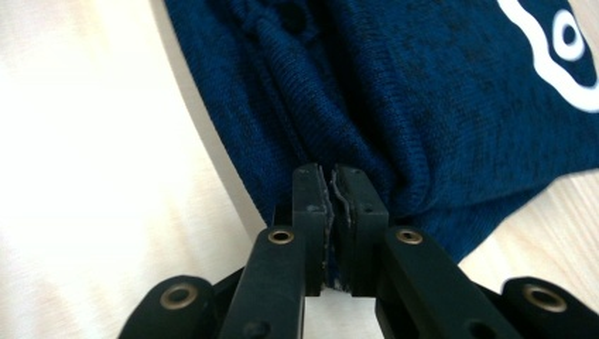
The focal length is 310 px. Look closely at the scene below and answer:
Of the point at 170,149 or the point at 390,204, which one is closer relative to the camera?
the point at 390,204

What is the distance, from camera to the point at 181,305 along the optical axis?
5.4 centimetres

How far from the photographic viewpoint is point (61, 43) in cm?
11.7

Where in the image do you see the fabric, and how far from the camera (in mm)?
[396, 85], 116 mm

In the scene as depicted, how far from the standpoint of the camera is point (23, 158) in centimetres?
10.3

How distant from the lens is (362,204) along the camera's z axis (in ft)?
0.253

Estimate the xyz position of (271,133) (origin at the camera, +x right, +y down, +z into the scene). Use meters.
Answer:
(-0.009, -0.012, 0.106)

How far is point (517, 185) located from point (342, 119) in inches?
3.35

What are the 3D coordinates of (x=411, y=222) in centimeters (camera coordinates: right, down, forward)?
(3.9, 1.9, 10.7)

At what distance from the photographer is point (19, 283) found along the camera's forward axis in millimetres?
94

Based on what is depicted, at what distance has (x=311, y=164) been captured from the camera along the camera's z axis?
0.100 metres

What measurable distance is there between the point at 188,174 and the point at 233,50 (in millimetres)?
50

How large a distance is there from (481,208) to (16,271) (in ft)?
0.541

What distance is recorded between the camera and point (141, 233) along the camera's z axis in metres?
0.107

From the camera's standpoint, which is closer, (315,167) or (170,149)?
(315,167)

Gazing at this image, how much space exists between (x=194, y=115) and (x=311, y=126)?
0.051 m

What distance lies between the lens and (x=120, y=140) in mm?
113

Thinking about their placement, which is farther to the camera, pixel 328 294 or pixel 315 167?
pixel 328 294
